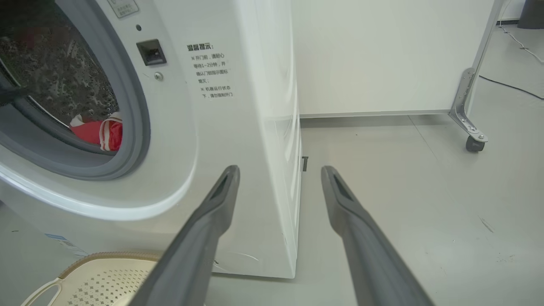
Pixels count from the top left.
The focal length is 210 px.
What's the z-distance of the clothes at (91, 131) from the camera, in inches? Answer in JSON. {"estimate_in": 13.9}
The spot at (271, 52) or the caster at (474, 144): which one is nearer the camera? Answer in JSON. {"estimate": "spot at (271, 52)"}
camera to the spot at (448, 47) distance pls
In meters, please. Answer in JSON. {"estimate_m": 0.621}
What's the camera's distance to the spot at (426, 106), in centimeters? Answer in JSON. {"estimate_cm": 75.7}
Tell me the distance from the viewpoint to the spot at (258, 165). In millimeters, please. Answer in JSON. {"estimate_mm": 240}
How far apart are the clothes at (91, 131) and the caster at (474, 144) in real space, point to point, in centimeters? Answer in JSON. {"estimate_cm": 101.9}
